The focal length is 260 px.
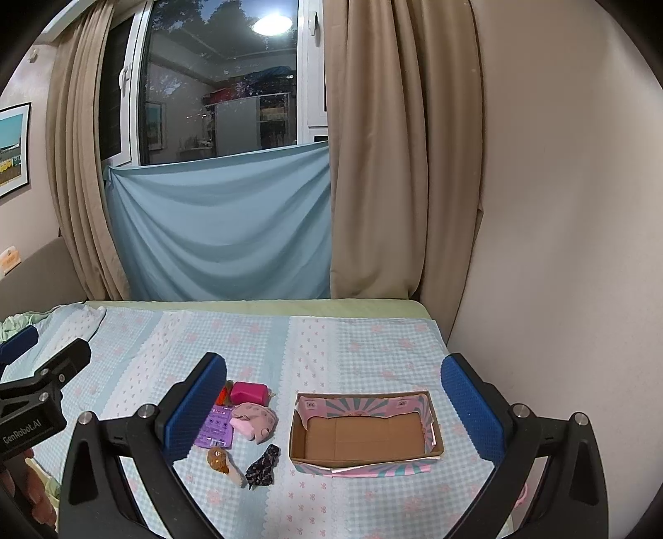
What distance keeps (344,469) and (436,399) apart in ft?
1.11

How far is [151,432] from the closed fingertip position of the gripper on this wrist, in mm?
95

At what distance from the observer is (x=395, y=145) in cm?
72.7

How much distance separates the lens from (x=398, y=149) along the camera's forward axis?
730 mm

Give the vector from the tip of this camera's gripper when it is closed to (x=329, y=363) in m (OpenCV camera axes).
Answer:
(-0.007, 0.205, 0.608)

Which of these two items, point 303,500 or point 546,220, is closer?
point 303,500

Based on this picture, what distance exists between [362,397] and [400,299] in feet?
1.87

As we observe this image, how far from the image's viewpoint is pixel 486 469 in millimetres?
397

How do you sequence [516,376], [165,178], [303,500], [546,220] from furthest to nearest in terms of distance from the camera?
[165,178], [516,376], [546,220], [303,500]

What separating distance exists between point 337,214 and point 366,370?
0.56 metres

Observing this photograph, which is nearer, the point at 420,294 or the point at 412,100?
the point at 412,100

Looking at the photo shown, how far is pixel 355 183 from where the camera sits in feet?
2.83

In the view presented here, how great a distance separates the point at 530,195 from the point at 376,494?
841 mm

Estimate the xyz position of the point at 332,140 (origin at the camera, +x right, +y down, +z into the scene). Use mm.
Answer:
(3, -503, 815)

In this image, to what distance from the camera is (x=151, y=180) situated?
93.0 centimetres

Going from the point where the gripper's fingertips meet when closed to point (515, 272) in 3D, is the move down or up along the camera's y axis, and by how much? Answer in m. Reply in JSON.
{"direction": "up", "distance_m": 0.065}

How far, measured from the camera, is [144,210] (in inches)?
38.80

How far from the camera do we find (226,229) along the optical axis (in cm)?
107.3

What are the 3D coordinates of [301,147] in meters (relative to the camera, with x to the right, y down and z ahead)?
(-0.121, -0.543, 0.931)

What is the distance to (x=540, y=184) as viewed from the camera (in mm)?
479

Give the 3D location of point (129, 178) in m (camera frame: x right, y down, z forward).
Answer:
(-1.023, -0.522, 0.913)

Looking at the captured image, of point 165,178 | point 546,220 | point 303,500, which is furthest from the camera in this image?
point 165,178

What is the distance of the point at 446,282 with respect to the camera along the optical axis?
3.207 feet

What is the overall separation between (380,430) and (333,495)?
199 mm

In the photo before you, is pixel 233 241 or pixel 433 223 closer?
pixel 433 223

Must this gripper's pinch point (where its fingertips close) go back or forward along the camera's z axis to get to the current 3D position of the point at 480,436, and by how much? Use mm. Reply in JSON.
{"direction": "back", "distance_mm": 58}

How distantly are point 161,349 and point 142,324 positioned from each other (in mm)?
219
